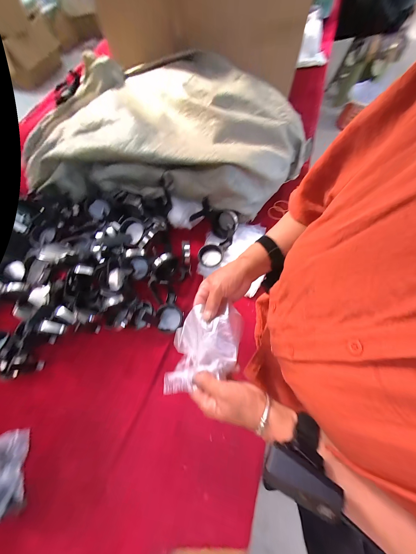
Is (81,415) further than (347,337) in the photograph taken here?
Yes

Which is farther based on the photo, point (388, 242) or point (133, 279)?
point (133, 279)

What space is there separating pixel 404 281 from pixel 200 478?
1.568 feet

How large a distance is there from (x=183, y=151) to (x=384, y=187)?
457 millimetres

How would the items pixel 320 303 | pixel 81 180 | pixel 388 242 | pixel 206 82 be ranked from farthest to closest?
pixel 81 180 → pixel 206 82 → pixel 320 303 → pixel 388 242

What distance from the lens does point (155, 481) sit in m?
0.362

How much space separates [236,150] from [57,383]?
0.692 meters

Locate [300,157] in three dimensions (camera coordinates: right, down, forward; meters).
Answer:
(0.260, -0.336, 0.533)

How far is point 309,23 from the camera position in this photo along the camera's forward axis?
2.355 feet

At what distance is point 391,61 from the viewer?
1.264 metres

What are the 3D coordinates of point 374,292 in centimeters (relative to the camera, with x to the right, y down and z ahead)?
(13.6, 1.3, 15.5)

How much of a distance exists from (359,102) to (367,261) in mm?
1912

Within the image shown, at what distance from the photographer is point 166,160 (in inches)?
18.96

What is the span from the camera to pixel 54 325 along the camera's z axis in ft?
1.319

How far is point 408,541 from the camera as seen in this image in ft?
0.537

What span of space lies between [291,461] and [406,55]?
8.045 feet

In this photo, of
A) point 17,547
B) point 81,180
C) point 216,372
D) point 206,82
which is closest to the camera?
point 216,372

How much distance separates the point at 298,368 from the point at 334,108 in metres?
2.164

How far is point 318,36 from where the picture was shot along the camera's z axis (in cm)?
80.9

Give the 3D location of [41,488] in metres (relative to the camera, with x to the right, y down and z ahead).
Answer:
(-0.325, 0.413, 0.369)

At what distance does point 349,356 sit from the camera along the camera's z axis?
0.161 metres

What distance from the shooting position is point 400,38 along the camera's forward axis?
1.195m

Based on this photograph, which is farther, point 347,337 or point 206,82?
point 206,82
